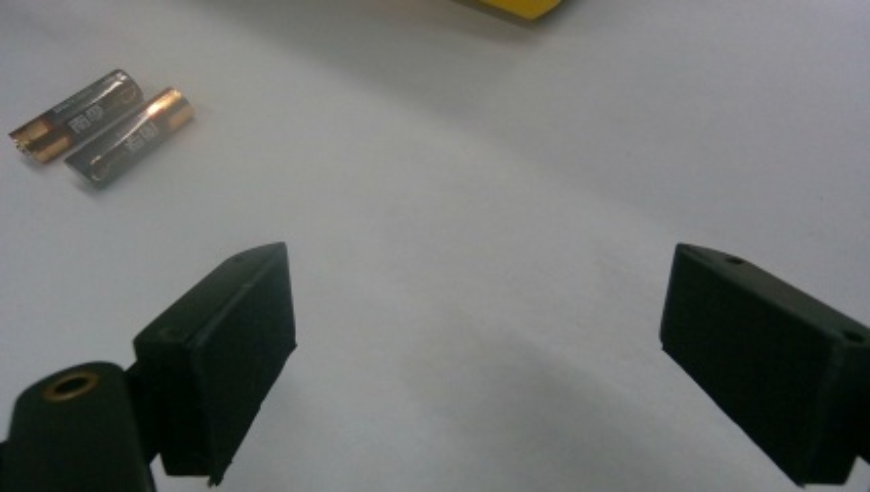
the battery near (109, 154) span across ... 1.5 cm.
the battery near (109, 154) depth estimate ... 16.3 cm.
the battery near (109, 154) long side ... 4.7 cm.
